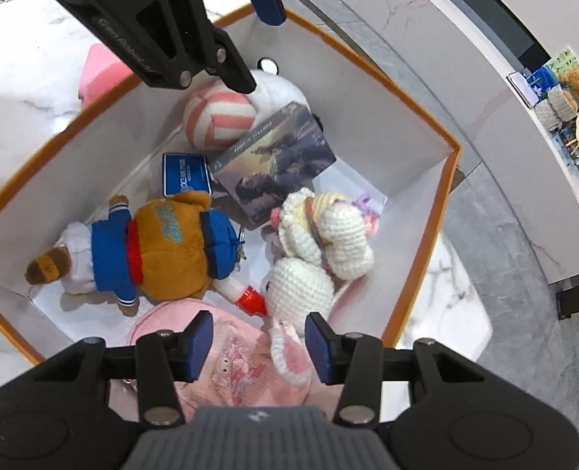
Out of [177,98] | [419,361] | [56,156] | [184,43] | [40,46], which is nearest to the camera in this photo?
[419,361]

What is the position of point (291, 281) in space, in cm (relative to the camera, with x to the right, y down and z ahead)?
(0.2, 3.6, 25.9)

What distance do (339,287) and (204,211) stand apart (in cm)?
13.2

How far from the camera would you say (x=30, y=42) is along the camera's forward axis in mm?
288

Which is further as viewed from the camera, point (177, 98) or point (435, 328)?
point (435, 328)

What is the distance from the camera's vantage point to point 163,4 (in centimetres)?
10.1

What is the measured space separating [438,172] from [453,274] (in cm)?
16.0

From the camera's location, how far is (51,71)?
284 millimetres

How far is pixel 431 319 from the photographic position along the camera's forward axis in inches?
14.04

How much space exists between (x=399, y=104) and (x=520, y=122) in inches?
43.21

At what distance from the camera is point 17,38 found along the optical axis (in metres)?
0.283

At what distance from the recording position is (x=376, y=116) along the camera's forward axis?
294 millimetres

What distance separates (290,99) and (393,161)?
0.121 m

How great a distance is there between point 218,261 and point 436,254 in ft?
0.896

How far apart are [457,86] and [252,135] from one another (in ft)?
4.033

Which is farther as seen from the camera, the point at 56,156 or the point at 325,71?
the point at 325,71

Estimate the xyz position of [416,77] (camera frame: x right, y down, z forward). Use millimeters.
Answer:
(549, -660, 1229)

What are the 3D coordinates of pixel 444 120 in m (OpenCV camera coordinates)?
(0.624, -0.455, 1.182)

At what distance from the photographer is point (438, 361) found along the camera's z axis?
0.280 feet

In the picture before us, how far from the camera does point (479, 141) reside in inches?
46.07

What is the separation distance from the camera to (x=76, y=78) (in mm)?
293

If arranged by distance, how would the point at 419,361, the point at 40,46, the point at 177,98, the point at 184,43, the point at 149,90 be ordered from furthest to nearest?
the point at 40,46, the point at 177,98, the point at 149,90, the point at 184,43, the point at 419,361
